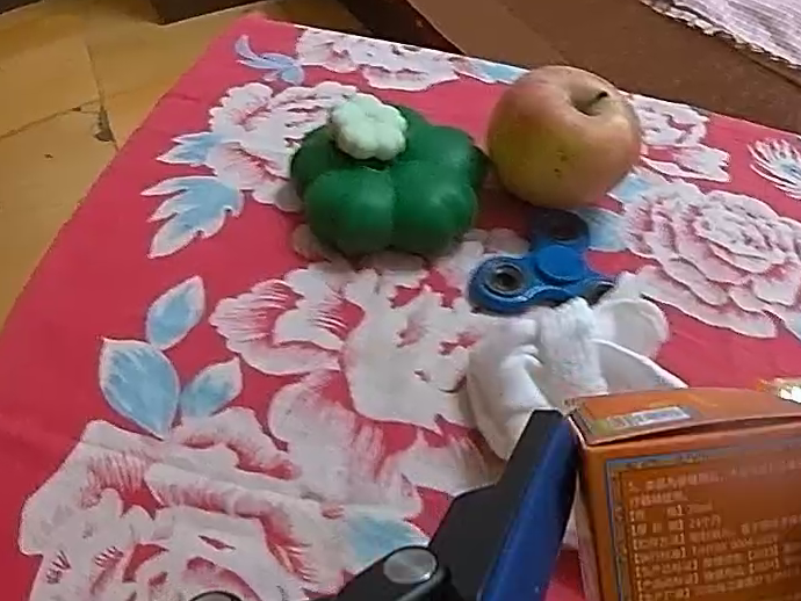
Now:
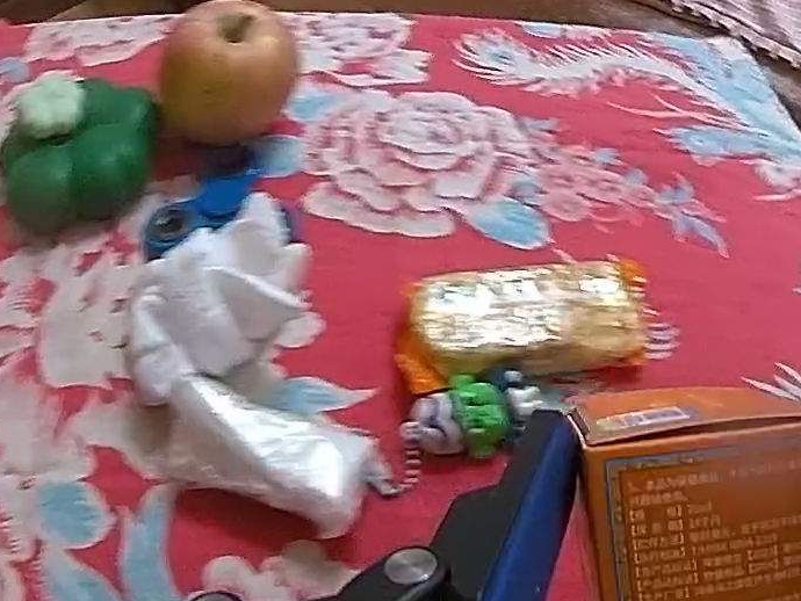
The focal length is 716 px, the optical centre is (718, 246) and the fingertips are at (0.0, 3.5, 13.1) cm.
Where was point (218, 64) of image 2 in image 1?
[575, 134]
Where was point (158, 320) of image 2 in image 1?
[536, 382]
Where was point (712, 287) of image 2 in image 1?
out of view
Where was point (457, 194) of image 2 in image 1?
[776, 300]
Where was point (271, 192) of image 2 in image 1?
[602, 265]
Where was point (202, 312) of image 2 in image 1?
[583, 382]
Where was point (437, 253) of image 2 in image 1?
[764, 354]
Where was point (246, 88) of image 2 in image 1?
[598, 163]
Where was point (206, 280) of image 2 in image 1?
[591, 351]
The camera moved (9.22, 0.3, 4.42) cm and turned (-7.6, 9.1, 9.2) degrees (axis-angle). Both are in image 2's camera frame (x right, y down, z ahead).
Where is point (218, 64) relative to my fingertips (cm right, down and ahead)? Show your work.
Match in image 1: (575, 134)
Lens distortion: too large to triangulate
Estimated depth ~ 24.4 cm
Right of the camera ~ -21.4 cm
Down from the camera ~ -7.8 cm
From the fingertips = (right, down, depth) - fingertips = (-21.4, -7.8, 24.4) - (0.0, 3.5, 13.1) = (-21.4, -11.3, 11.3) cm
Would closing now pinch that exact spot? no
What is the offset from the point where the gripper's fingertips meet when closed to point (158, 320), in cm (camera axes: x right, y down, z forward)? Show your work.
Match in image 1: (536, 382)
Lens distortion: too large to triangulate
Estimated depth ~ 18.1 cm
Right of the camera ~ -18.4 cm
Down from the camera ~ 2.4 cm
From the fingertips = (right, down, depth) - fingertips = (-18.4, 2.4, 18.1) - (0.0, 3.5, 13.1) = (-18.4, -1.1, 5.0) cm
Would closing now pinch that exact spot? no
